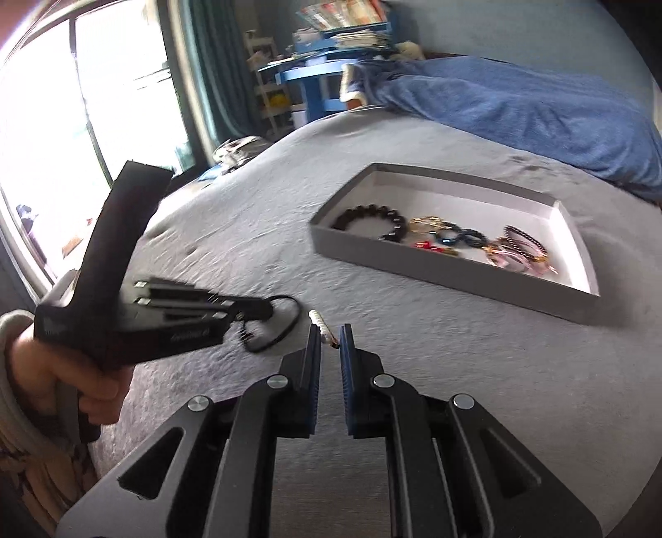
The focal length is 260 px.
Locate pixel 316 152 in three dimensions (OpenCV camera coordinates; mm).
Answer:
(-26, -271, 535)

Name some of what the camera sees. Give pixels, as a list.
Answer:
- blue table [314, 78]
- window [83, 103]
- white pearl bracelet [320, 325]

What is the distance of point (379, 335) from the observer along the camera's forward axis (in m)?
0.185

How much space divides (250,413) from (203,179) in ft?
6.493

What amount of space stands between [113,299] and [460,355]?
0.220 m

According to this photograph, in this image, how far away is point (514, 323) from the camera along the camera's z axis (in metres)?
0.166

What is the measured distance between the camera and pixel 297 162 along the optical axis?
1.630 ft

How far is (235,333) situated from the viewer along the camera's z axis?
204mm

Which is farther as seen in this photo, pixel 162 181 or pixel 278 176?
pixel 278 176

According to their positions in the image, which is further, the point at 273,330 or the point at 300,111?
the point at 300,111

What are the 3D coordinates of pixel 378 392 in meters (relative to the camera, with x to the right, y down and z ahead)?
(0.016, 0.037, 0.071)

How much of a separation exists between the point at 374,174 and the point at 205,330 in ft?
1.079

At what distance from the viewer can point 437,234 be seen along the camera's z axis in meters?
0.257

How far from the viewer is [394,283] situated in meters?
0.222

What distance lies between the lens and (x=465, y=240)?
0.801ft

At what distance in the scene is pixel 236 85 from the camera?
152.0 centimetres

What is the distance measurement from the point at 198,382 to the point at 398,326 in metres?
0.165

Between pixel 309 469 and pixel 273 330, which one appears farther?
pixel 273 330
